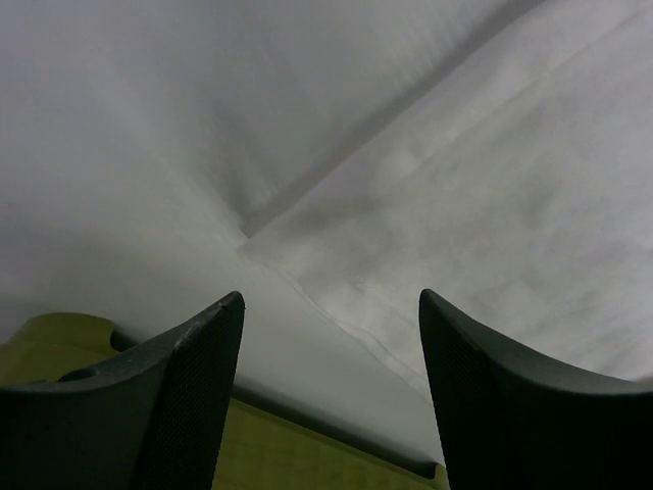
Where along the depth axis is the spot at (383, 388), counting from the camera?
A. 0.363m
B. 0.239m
B
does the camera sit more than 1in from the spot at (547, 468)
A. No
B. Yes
B
